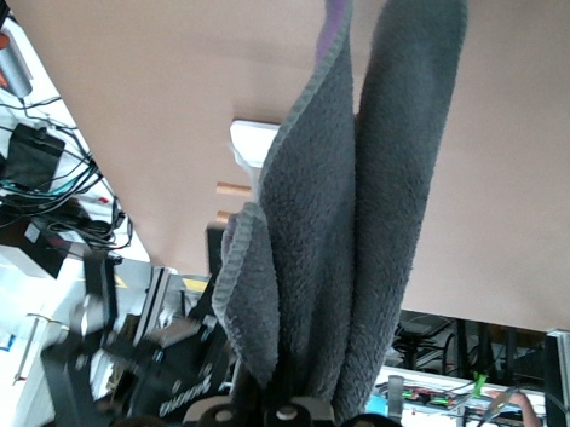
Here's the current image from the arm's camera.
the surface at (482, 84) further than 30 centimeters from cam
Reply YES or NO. YES.
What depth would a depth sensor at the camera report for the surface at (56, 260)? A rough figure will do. Roughly 124 centimeters.
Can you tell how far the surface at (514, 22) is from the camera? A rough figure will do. Depth: 45 centimeters.
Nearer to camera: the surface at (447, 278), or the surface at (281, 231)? That's the surface at (281, 231).
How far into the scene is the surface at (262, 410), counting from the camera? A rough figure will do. 13 centimeters, roughly.
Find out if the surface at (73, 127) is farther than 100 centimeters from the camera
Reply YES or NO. NO.
